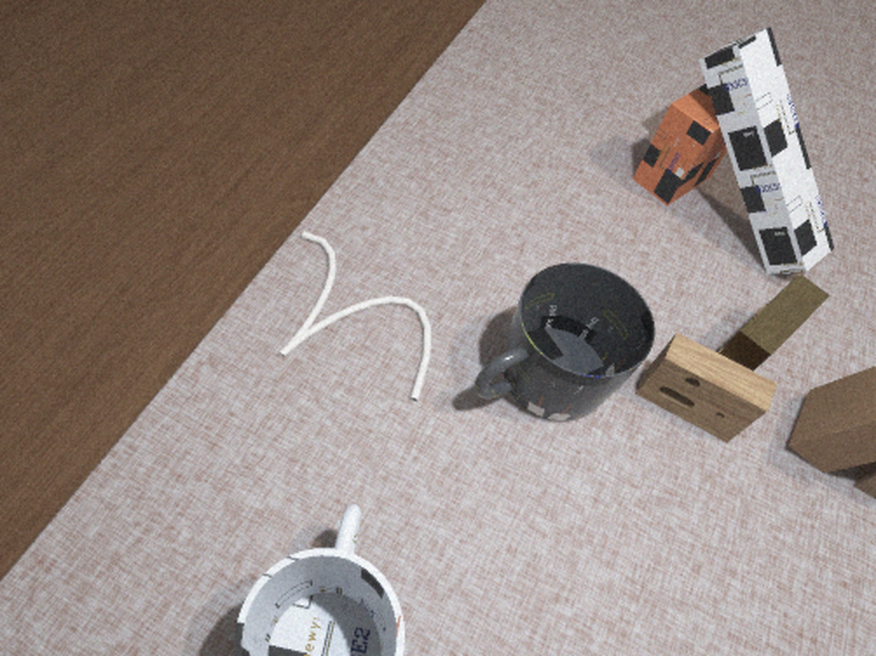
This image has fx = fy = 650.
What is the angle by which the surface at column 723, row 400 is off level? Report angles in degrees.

89

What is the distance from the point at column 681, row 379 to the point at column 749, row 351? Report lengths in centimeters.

6.1

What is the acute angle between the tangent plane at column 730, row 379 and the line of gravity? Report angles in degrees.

89

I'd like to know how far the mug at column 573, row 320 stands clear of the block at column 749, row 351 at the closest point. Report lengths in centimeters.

7.8

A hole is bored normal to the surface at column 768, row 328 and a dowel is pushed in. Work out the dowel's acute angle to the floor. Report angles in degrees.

90

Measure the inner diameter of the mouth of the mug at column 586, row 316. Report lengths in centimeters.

9.3

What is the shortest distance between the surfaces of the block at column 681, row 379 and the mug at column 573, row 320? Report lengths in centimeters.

1.8

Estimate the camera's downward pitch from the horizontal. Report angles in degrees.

57

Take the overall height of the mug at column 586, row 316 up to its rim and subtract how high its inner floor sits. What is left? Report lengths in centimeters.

7.9

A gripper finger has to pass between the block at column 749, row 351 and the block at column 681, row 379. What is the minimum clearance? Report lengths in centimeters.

2.0

